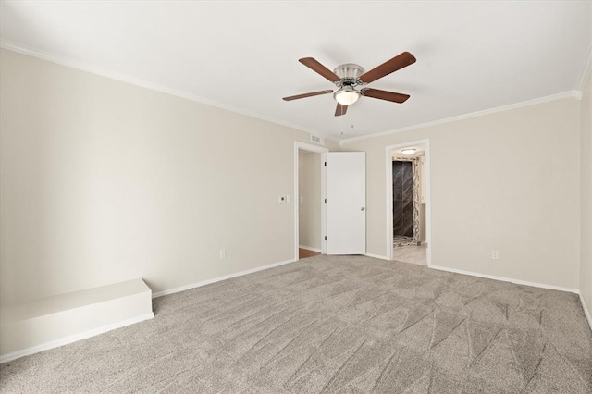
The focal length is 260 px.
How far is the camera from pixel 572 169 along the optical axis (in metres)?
3.11

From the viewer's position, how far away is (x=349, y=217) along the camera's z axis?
5.14 meters

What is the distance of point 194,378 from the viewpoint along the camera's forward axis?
1.65 m

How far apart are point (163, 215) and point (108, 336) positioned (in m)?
1.28

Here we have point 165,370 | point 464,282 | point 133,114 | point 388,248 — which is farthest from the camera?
point 388,248

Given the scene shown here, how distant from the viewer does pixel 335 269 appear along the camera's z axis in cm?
407

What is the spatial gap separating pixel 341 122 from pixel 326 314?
308 cm

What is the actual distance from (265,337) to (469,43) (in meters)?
2.96

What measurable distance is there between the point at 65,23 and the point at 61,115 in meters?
0.84

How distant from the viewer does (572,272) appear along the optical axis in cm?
311

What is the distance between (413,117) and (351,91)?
200 cm

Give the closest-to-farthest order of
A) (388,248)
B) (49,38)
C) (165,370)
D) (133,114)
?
(165,370) → (49,38) → (133,114) → (388,248)

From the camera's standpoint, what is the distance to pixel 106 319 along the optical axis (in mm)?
2242

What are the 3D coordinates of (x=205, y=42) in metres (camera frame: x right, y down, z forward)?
(-0.75, -1.29, 2.13)

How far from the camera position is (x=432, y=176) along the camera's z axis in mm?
4254

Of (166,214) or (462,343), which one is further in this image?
(166,214)

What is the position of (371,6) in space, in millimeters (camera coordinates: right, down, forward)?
(508, -1287, 1723)

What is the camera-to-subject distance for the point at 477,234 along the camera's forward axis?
3799mm

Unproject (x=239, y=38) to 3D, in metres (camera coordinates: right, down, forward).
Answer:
(-0.46, -1.29, 2.07)

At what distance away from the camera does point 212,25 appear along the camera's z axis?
6.33ft

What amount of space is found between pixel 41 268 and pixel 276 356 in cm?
223

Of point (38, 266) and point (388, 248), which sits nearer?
point (38, 266)

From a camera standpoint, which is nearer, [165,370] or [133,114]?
[165,370]
